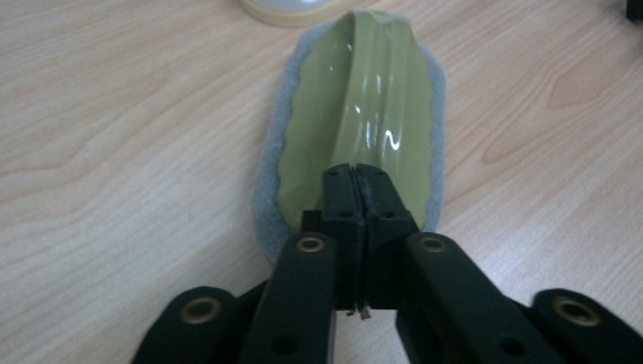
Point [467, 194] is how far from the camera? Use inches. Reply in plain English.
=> Seen from the camera, point [467, 194] lies at a depth of 6.4 inches.
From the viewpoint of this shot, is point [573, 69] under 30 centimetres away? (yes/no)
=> yes
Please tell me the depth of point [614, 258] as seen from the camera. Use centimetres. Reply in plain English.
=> Point [614, 258] sits 15.7 centimetres from the camera.
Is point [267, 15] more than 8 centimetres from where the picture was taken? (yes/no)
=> yes
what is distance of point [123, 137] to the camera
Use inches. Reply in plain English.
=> Measured from the camera, point [123, 137] is 6.4 inches away.
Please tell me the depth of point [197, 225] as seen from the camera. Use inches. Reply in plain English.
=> The depth of point [197, 225] is 5.8 inches.
